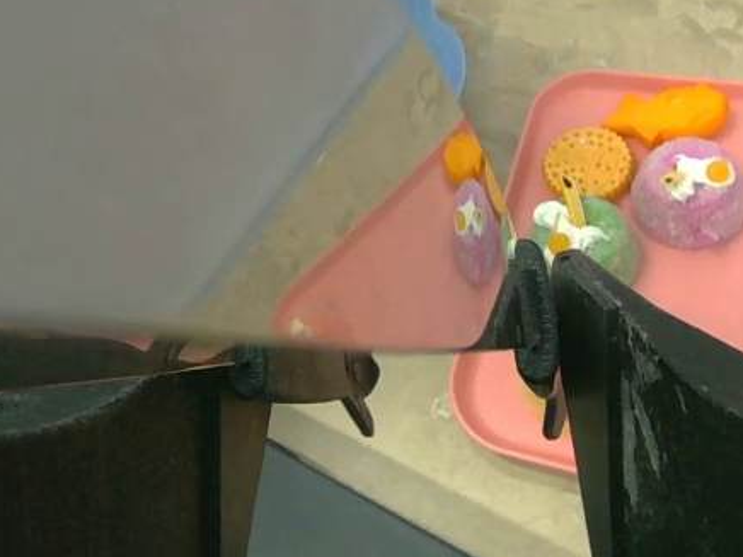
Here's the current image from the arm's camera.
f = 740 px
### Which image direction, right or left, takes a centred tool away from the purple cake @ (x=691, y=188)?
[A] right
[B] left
B

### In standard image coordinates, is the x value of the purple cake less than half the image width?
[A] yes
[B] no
B

